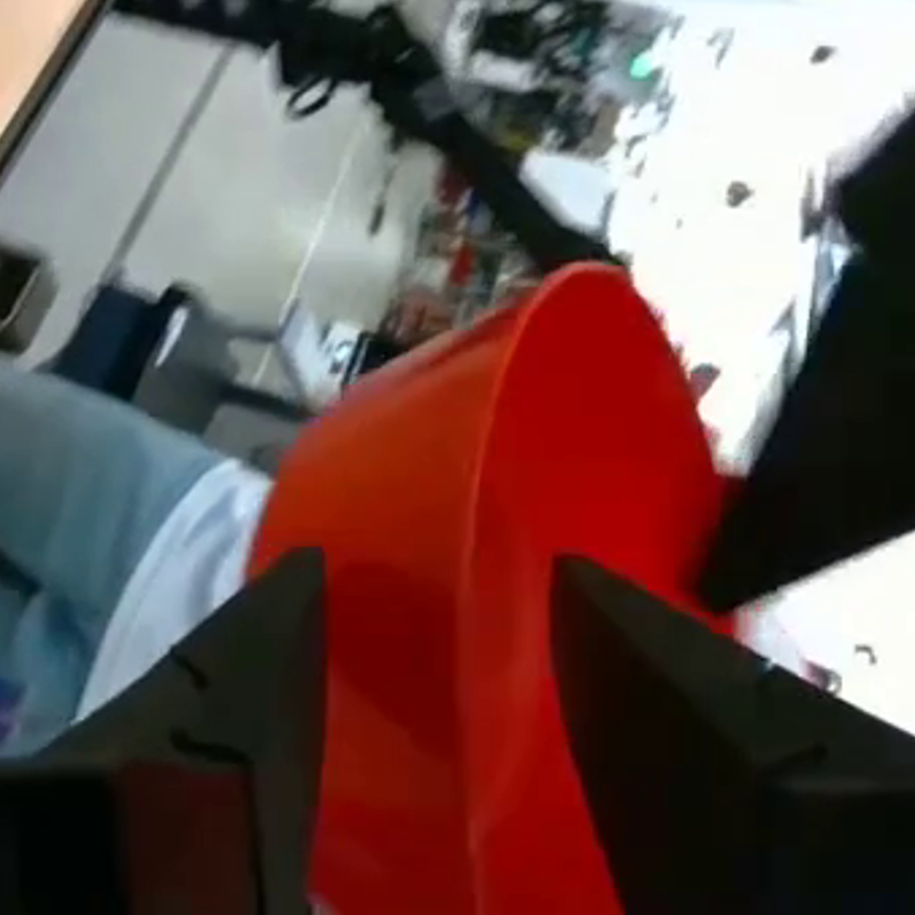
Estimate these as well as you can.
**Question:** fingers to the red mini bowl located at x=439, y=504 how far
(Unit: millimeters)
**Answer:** about 12 millimeters

